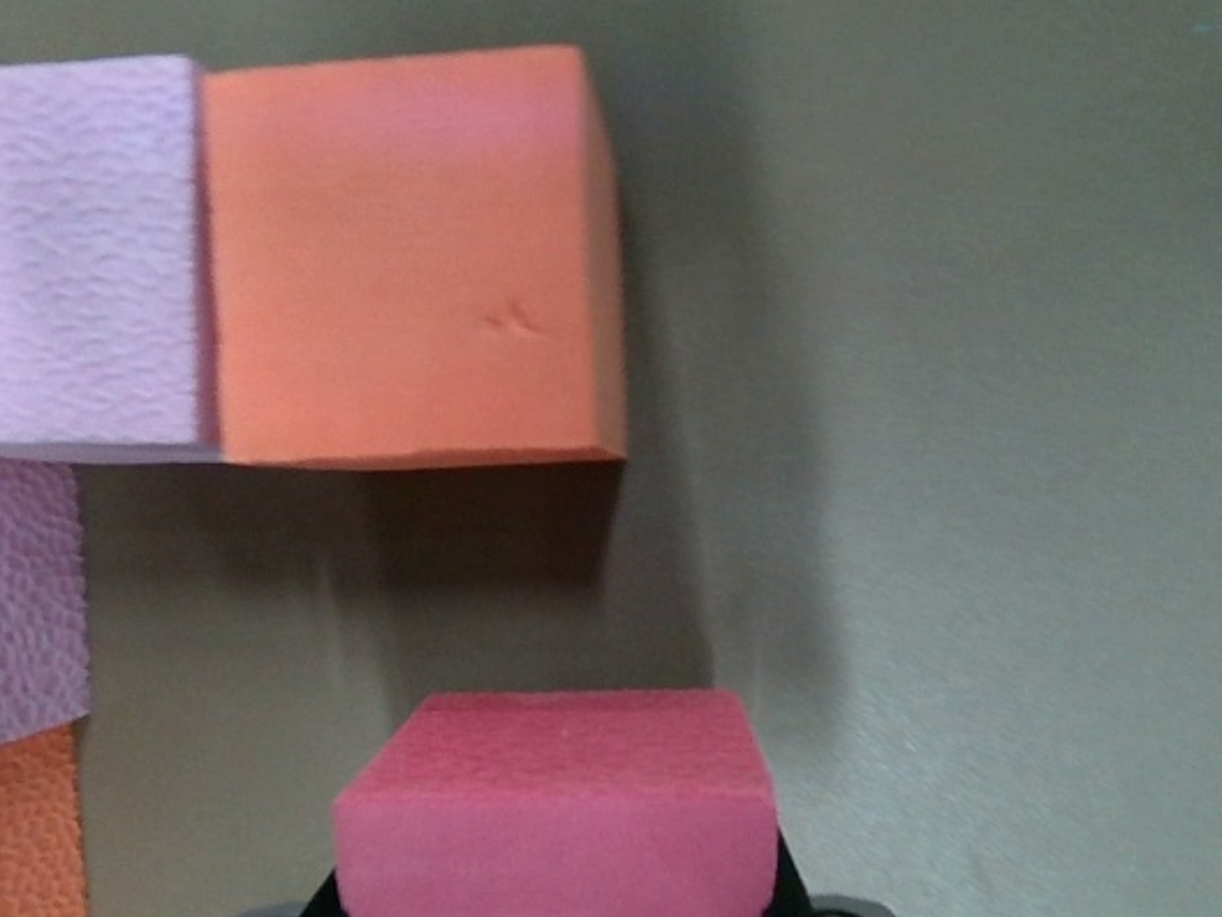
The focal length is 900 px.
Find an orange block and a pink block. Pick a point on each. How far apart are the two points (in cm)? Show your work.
Orange block: pixel (420, 269), depth ≈ 13.5 cm
Pink block: pixel (558, 857), depth ≈ 11.8 cm
Difference across the image ≈ 8.6 cm
Depth difference = 13.5 - 11.8 = 1.7 cm
Total distance = √(difference across the image² + depth difference²) = √(8.6² + 1.7²) = 8.8 cm
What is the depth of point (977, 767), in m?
0.19
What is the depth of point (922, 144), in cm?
18.6
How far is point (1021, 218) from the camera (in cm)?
18.5
